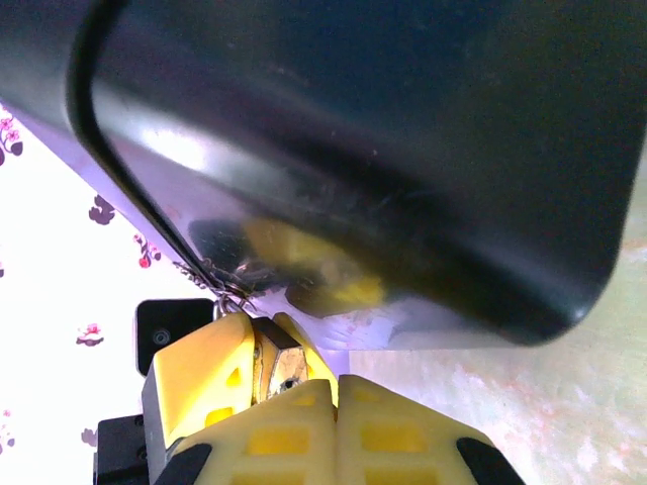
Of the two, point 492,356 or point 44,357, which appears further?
point 44,357

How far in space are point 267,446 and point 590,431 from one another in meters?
0.14

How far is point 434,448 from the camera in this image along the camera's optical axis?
61mm

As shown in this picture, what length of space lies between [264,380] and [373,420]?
50mm

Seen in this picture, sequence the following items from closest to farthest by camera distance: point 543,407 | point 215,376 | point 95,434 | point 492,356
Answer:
1. point 215,376
2. point 543,407
3. point 492,356
4. point 95,434

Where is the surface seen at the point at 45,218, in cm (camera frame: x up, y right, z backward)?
(4.1, -46.8, -65.0)

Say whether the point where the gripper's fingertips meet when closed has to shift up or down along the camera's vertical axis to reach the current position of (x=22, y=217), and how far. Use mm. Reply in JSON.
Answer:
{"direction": "up", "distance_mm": 79}

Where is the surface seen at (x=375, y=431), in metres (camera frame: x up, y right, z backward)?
(-0.034, 0.009, -0.070)

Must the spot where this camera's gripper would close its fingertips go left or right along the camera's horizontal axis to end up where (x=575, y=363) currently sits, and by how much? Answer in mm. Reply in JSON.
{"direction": "right", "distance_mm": 99}

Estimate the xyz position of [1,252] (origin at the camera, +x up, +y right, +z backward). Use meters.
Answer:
(-0.015, -0.530, -0.635)

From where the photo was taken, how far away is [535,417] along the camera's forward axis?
18.4 centimetres

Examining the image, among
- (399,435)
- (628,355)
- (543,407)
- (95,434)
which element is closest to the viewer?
(399,435)

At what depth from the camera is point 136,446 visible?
156 mm

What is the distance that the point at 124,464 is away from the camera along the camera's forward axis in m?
0.15

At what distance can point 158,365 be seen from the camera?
12.6cm

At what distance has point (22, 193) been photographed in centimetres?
65.0

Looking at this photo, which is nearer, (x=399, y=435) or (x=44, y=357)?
(x=399, y=435)

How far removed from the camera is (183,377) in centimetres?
11.8

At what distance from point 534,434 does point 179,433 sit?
0.539 feet

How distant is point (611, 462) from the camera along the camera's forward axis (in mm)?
143

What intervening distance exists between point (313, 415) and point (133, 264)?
26.49 inches

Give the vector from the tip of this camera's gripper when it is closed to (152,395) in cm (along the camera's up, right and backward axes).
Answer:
(-1.3, -5.9, -3.5)

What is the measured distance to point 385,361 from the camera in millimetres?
424

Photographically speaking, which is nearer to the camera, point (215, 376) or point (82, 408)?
point (215, 376)

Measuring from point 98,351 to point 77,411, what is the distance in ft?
0.32

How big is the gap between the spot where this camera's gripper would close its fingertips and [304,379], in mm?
23

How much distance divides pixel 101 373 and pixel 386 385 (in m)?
0.48
